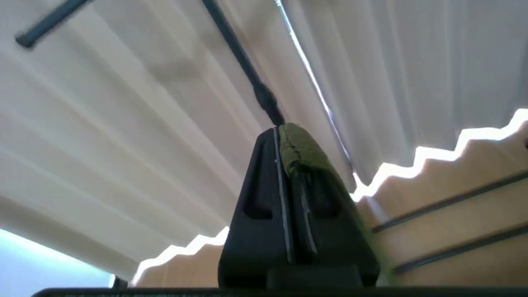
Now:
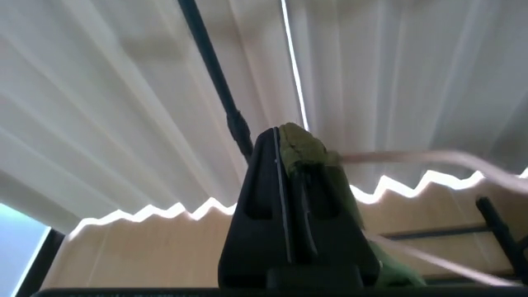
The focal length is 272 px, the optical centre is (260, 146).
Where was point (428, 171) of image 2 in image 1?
[463, 130]
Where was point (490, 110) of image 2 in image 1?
[504, 45]
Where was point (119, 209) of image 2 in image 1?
[172, 245]
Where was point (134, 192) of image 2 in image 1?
[184, 224]
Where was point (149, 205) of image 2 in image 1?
[199, 234]
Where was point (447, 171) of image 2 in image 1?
[483, 124]
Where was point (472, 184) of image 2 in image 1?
[515, 129]
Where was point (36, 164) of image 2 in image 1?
[94, 212]
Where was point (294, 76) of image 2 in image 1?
[304, 62]
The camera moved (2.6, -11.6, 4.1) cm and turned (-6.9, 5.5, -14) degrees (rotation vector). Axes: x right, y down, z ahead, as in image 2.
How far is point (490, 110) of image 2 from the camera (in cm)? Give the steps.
In image 1: (504, 45)
Lens distortion: small
Corrected for the turn = (504, 45) rotated by (6.9, -5.5, 14) degrees = (488, 74)
Parallax in y = 74 - 110 = -36 px
Pixels from centre = 74 - 146 = -72 px
Depth = (focal length * move down - pixels from centre * move ahead) / parallax = (272 * (-11.6) - (-72) * 4.1) / (-36) = (-3155.2 - (-295.2)) / (-36) = -2860 / (-36) = 79.4 cm
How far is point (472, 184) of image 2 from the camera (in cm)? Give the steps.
In image 1: (515, 129)
Lens distortion: small
Corrected for the turn = (515, 129) rotated by (6.9, -5.5, 14) degrees = (471, 154)
Parallax in y = 154 - 184 = -30 px
Pixels from centre = 154 - 146 = 8 px
Depth = (focal length * move down - pixels from centre * move ahead) / parallax = (272 * (-11.6) - 8 * 4.1) / (-30) = (-3155.2 - 32.8) / (-30) = -3188 / (-30) = 106.3 cm
